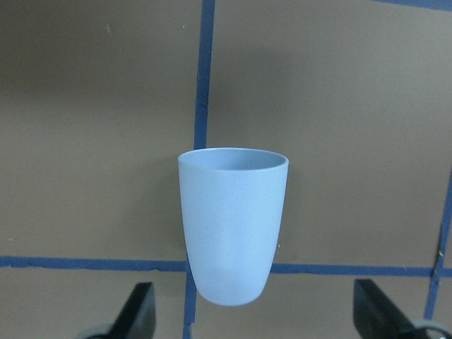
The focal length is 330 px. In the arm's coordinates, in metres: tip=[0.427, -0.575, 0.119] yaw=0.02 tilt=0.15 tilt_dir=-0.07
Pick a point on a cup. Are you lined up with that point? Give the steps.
Cup: pixel (233, 187)
Where the gripper would land: (232, 246)
Error right in the picture ~ 0.000 m
Error up in the picture ~ 0.041 m
Picture right, in the arm's axes = (cos(yaw), sin(yaw)) = (cos(0.02), sin(0.02)) = (1.000, 0.020)
Picture up, in the arm's axes = (-sin(yaw), cos(yaw)) = (-0.020, 1.000)
Move = error right * picture right + error up * picture up = 0.000 * (1.000, 0.020) + 0.041 * (-0.020, 1.000) = (-0.001, 0.041) m
Goal = tip + move = (0.427, -0.575) + (-0.001, 0.041) = (0.426, -0.534) m
Distance to move = sqrt((-0.001)**2 + 0.041**2) = 0.041 m
Lined up (within 0.02 m)? 0.041 >= 0.02, so no
